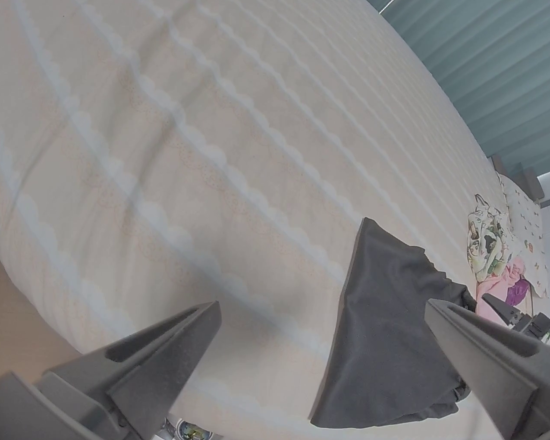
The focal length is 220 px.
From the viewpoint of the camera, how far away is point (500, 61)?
69.7 centimetres

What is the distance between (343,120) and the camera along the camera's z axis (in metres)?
0.310

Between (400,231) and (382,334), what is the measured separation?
6.31 inches

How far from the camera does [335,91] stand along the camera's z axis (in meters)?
0.325

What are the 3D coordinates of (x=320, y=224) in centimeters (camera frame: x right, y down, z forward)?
(4.9, 0.5, 23.9)

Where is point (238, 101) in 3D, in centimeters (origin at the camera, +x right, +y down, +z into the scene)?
(-4.4, -13.0, 23.2)

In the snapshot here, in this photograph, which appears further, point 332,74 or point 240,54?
point 332,74

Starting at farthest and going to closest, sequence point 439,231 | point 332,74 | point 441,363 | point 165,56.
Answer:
point 439,231
point 332,74
point 441,363
point 165,56

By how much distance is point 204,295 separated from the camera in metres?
0.171

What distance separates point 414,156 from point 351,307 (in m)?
0.355

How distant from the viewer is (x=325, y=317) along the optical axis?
0.210 m

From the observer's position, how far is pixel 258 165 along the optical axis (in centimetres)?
22.4

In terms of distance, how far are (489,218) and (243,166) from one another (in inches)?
25.82

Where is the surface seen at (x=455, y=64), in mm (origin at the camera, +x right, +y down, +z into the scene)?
(1090, -964, 896)

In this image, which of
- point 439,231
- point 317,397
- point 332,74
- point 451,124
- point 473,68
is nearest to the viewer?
point 317,397

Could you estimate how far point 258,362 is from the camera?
17.2 centimetres

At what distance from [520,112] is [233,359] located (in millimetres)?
1920

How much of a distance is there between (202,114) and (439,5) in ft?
5.131

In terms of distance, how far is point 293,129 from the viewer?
25.7cm

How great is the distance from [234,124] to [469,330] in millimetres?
242

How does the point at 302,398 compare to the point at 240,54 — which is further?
the point at 240,54

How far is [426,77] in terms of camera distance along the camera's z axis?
0.741 m
